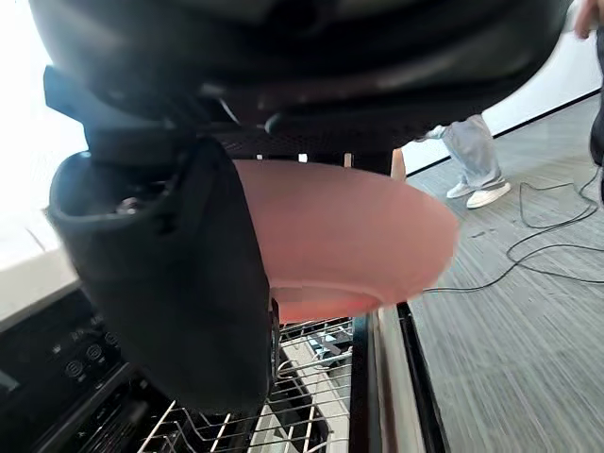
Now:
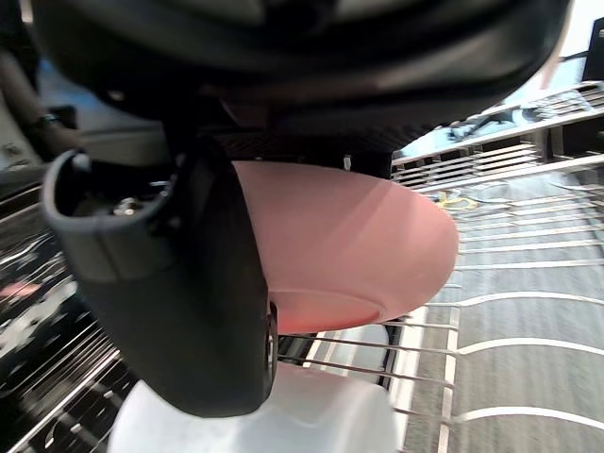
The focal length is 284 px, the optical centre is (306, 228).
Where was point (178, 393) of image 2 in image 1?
on the gripper
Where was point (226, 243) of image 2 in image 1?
on the gripper
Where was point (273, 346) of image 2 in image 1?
on the gripper
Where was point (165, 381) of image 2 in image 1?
on the gripper
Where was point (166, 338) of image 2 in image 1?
on the gripper
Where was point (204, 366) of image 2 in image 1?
on the gripper
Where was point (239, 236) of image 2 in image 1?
on the gripper
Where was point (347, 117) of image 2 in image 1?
on the gripper
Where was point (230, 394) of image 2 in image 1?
on the gripper
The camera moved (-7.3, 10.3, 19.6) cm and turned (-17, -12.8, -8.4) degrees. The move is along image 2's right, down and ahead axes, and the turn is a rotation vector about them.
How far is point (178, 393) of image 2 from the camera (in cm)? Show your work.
Match in image 1: it moves with the camera, so can't triangulate
Depth by eye: about 6.9 cm
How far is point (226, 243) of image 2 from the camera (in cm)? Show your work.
Match in image 1: it moves with the camera, so can't triangulate
Depth by eye: about 6.3 cm
